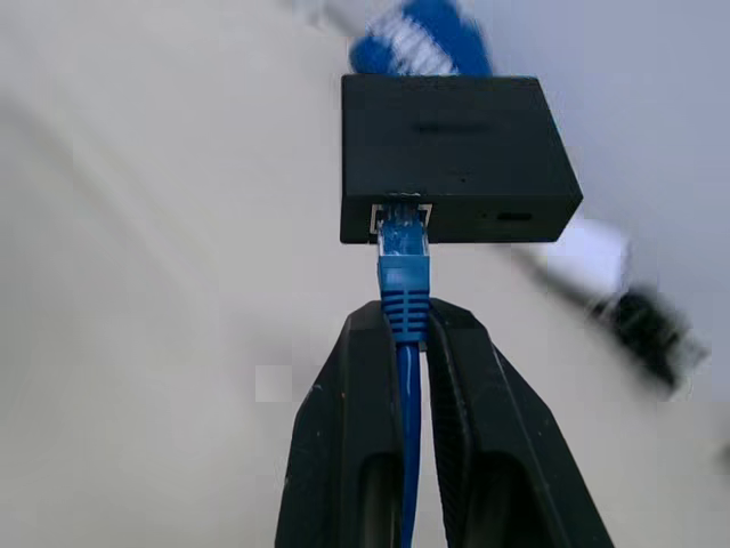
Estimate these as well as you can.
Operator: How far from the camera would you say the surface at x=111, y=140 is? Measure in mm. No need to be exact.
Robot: around 281 millimeters
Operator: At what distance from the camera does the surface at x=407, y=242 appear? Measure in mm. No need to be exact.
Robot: around 100 millimeters
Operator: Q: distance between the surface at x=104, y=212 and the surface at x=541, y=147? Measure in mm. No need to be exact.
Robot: around 227 millimeters
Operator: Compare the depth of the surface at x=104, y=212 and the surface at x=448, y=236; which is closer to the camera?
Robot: the surface at x=448, y=236
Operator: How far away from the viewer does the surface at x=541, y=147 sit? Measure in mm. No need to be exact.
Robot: around 108 millimeters
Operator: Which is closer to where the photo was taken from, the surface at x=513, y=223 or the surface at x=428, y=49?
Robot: the surface at x=513, y=223
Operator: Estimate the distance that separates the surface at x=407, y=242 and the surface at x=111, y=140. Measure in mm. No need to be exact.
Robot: around 257 millimeters
